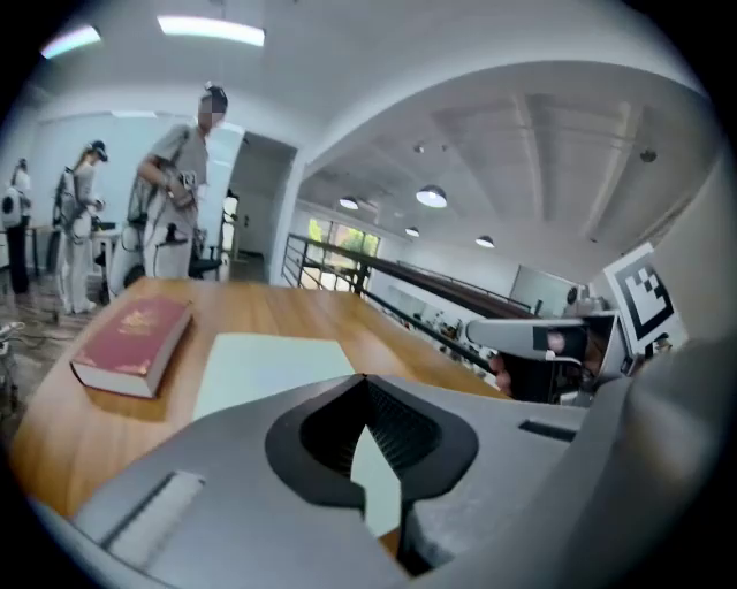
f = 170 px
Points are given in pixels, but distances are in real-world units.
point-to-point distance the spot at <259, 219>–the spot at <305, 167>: 3.09 metres
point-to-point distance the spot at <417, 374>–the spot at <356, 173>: 5.67 metres
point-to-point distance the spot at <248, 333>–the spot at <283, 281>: 2.88 metres
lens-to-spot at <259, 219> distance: 4.59 metres
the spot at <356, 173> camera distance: 4.65 metres
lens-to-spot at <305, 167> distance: 2.45 metres
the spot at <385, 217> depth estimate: 5.43 metres
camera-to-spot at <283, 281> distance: 3.00 metres
